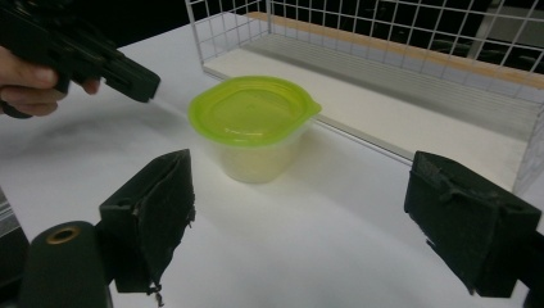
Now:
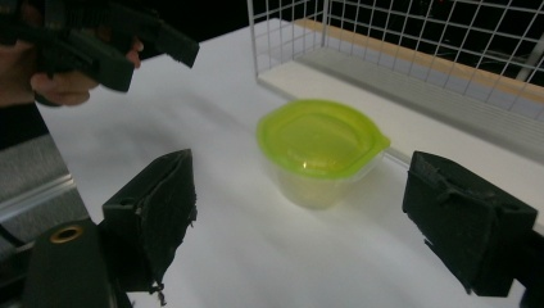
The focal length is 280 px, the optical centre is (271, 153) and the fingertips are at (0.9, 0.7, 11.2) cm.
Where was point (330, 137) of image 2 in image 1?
[265, 110]
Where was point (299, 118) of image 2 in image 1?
[233, 95]
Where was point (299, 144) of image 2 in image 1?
[234, 119]
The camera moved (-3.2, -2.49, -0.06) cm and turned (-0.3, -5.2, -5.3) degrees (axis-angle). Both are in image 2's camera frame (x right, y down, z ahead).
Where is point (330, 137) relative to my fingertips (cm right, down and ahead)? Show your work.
Same point in image 1: (265, 110)
Lens distortion: small
Corrected for the turn = (265, 110) rotated by (0.3, 5.2, 5.3) degrees = (295, 109)
Disparity in x = 295 - 330 = -35 px
Pixels from centre = 295 - 271 = 24 px
Depth = (focal length × move right - pixels from centre × move ahead) / disparity = (280 × (-3.2) - 24 × (-0.06)) / (-35) = (-896 - (-1.44)) / (-35) = -894.56 / (-35) = 25.6 cm
Right of the camera = (x - centre x) × depth / focal length = (330 - 271) × 25.6 / 280 = 5.4 cm
Down from the camera = (y - centre y) × depth / focal length = (137 - 153) × 25.6 / 280 = -1.5 cm
From the fingertips = (right, down, depth) - fingertips = (5.4, -1.5, 25.6) - (0.9, 0.7, 11.2) = (4.5, -2.2, 14.4) cm
Is that point where the fingertips would close? no
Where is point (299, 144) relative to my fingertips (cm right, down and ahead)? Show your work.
Same point in image 1: (234, 119)
Lens distortion: small
Corrected for the turn = (234, 119) rotated by (0.3, 5.2, 5.3) degrees = (263, 116)
Disparity in x = 263 - 299 = -36 px
Pixels from centre = 263 - 271 = -8 px
Depth = (focal length × move right - pixels from centre × move ahead) / disparity = (280 × (-3.2) - (-8) × (-0.06)) / (-36) = (-896 - 0.48) / (-36) = -896.48 / (-36) = 24.9 cm
Right of the camera = (x - centre x) × depth / focal length = (299 - 271) × 24.9 / 280 = 2.5 cm
Down from the camera = (y - centre y) × depth / focal length = (144 - 153) × 24.9 / 280 = -0.8 cm
From the fingertips = (right, down, depth) - fingertips = (2.5, -0.8, 24.9) - (0.9, 0.7, 11.2) = (1.6, -1.5, 13.7) cm
Is that point where the fingertips would close? no
